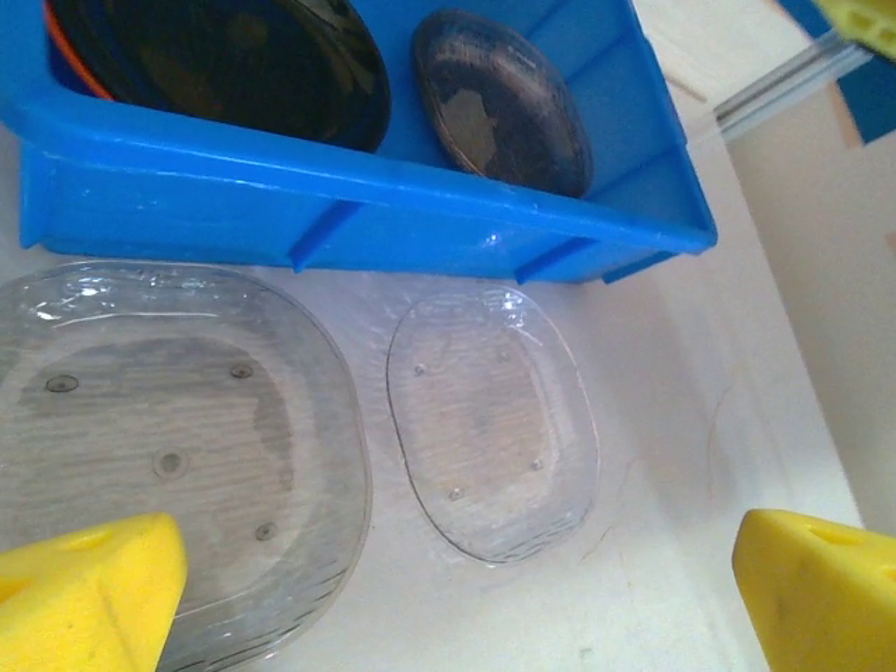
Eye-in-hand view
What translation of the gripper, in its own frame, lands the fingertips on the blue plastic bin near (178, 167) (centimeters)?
It's 7.4 cm left, 4.9 cm up and 8.1 cm forward.
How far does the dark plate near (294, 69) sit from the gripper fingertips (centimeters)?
Distance is 25.8 cm.
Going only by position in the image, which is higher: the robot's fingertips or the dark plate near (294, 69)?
The dark plate near (294, 69) is higher in the image.
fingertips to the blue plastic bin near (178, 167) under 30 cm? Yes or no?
Yes
